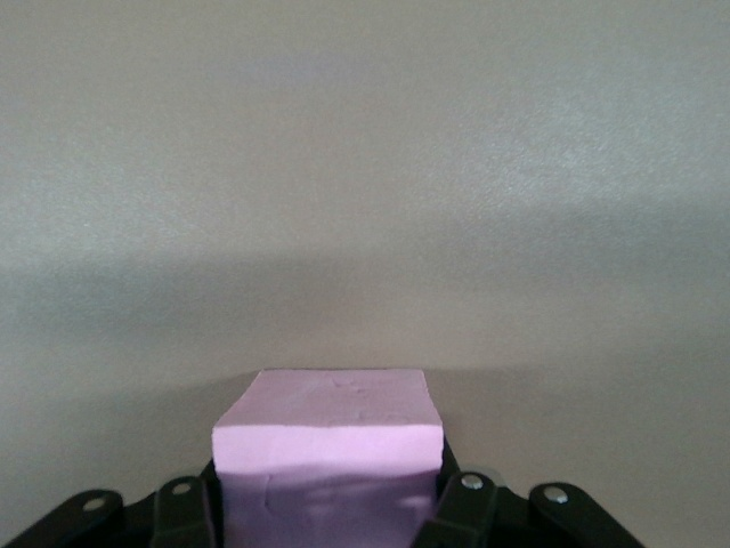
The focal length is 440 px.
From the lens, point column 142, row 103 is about 0.163 m away.
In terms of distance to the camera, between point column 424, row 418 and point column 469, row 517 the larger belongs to point column 424, row 418.
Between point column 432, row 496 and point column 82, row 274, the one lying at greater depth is point column 82, row 274.
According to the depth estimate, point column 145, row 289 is 0.171 m from the camera.
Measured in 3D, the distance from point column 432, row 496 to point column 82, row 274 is 0.151 m.
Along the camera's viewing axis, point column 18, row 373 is 0.174 m out.
